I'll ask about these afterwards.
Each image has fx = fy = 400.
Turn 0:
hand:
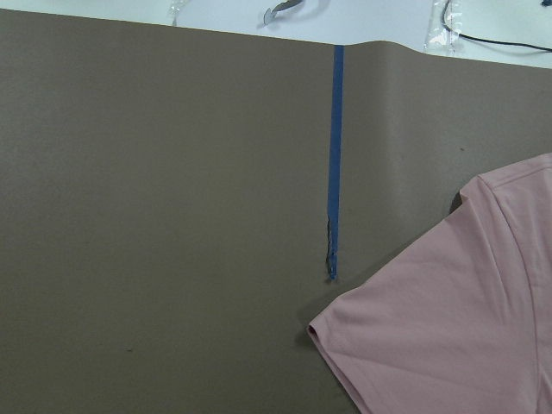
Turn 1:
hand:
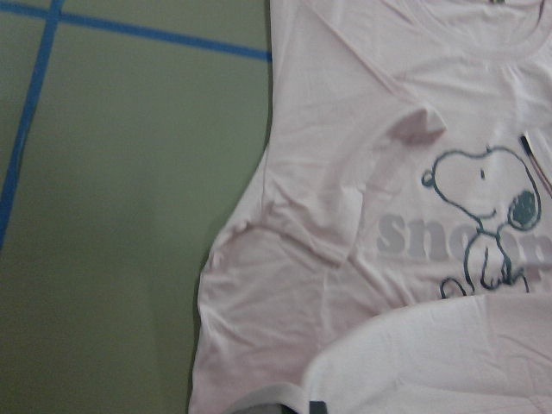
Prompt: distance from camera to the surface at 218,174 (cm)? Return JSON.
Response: {"result_cm": 34.3}

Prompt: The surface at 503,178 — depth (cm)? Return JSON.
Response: {"result_cm": 37.9}

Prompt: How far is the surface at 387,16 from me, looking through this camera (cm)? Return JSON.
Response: {"result_cm": 40.1}

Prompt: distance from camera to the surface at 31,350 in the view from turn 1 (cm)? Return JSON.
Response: {"result_cm": 29.6}

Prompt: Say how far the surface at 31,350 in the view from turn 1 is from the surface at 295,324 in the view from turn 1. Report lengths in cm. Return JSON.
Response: {"result_cm": 19.9}

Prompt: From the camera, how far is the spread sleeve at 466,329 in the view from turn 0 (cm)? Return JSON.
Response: {"result_cm": 31.1}

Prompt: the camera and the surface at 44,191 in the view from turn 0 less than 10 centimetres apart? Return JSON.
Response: {"result": false}

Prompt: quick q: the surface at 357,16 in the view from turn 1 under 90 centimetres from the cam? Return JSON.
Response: {"result": true}

